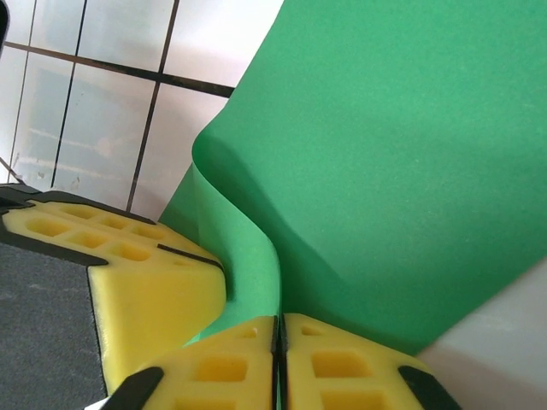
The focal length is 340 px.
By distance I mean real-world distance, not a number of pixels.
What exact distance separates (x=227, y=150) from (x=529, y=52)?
84 mm

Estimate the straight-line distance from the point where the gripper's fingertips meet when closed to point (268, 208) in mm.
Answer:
36

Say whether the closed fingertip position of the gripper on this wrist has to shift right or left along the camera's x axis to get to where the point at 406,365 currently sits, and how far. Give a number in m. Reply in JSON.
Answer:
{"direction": "right", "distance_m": 0.023}

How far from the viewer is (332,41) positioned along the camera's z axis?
9.3 cm

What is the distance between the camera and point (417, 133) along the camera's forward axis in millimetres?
78

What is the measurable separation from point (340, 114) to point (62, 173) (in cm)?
19.3

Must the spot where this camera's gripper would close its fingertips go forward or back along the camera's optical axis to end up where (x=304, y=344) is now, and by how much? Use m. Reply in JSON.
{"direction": "back", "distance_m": 0.021}

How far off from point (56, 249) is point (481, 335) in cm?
9.8

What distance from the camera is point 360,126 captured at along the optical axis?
8.7cm

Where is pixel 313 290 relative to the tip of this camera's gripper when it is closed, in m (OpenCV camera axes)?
(0.009, -0.012, 0.000)

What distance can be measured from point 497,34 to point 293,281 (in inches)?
2.97

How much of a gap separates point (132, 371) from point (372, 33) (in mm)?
107

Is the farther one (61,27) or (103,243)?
(61,27)

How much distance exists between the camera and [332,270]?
90 millimetres

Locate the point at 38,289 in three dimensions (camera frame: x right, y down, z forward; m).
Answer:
(-0.056, 0.019, 0.079)

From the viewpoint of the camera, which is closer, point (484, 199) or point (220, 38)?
point (484, 199)

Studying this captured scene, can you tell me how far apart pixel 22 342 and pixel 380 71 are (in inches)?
4.34

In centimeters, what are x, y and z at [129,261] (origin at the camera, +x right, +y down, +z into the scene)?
(-3.8, 1.4, 8.9)

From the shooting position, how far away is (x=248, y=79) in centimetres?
11.3

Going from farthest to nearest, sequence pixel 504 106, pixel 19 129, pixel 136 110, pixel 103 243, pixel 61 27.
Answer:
pixel 19 129, pixel 61 27, pixel 136 110, pixel 103 243, pixel 504 106

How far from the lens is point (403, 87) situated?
80mm

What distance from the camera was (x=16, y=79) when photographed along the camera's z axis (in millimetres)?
283

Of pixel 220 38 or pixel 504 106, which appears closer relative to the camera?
pixel 504 106

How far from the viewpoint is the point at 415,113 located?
0.079 meters

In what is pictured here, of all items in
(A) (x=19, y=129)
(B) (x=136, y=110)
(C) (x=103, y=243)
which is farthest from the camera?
(A) (x=19, y=129)

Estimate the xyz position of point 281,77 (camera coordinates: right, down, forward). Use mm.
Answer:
(3, -41, 104)

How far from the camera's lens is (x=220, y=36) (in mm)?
123
